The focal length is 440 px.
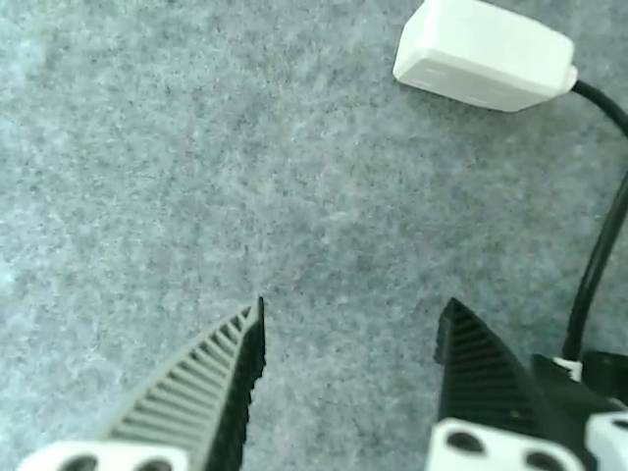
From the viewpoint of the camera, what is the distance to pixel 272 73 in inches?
6.33

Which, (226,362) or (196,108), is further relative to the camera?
(196,108)

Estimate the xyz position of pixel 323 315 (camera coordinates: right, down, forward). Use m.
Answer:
(0.004, 0.029, 0.164)

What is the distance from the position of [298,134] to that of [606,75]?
0.118m

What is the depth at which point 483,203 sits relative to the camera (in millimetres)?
165

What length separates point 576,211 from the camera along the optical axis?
16.7 cm

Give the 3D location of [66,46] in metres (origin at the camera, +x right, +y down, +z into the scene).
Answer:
(-0.088, -0.068, 0.158)

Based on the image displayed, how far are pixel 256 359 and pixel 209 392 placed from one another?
0.081 feet

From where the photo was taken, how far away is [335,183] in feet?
0.534

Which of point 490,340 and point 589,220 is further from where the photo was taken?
point 589,220

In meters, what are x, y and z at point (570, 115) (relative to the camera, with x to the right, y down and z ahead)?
(0.096, -0.045, 0.166)

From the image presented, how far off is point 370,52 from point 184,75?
0.068 m

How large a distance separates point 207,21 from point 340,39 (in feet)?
0.158

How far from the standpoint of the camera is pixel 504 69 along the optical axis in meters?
0.137

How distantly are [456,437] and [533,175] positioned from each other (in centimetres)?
12.0

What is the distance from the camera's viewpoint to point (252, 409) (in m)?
0.164

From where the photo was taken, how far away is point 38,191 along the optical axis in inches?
6.28

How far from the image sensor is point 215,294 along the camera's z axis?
16.2 centimetres

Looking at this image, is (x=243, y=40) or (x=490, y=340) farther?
(x=243, y=40)

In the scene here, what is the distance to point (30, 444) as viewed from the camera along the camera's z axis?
0.162 meters

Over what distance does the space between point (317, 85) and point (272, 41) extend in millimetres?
23
